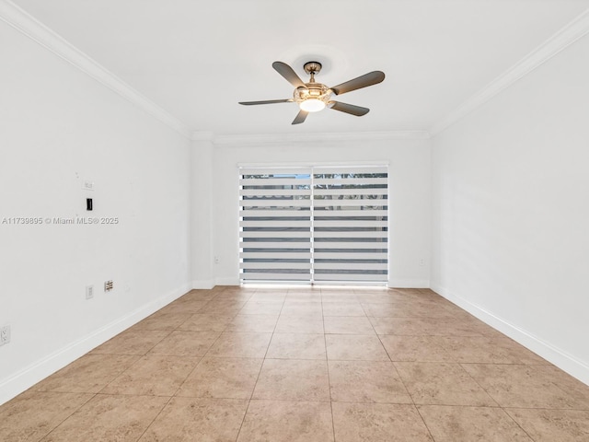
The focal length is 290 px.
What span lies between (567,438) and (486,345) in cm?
122

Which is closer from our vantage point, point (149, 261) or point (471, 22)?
point (471, 22)

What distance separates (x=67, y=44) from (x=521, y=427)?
13.9ft

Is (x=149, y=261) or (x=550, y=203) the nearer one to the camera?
(x=550, y=203)

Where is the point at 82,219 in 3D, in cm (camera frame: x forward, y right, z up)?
(266, -193, 1)

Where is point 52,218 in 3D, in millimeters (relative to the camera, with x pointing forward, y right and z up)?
(2342, -1935, 18)

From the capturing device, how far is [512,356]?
2580 millimetres

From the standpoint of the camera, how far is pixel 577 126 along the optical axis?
88.8 inches

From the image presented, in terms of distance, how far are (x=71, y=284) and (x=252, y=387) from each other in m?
1.80

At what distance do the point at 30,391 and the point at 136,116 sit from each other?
9.27 ft

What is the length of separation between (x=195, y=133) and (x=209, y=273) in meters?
2.40

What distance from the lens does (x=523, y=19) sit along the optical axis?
2152mm

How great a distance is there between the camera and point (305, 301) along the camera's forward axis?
171 inches

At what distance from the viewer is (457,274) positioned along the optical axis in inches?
160

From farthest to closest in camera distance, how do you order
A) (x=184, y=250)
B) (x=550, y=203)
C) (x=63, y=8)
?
1. (x=184, y=250)
2. (x=550, y=203)
3. (x=63, y=8)

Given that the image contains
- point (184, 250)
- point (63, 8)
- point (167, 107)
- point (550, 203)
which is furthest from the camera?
point (184, 250)

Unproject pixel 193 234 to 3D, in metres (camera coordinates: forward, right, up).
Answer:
(5.02, -1.73, -0.23)

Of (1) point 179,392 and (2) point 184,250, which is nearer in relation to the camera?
(1) point 179,392

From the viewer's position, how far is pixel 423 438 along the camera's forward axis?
1622mm

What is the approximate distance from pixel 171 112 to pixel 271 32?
234 cm

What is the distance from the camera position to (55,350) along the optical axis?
236 centimetres

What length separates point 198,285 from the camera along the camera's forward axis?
5023mm

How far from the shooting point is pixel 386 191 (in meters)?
5.11
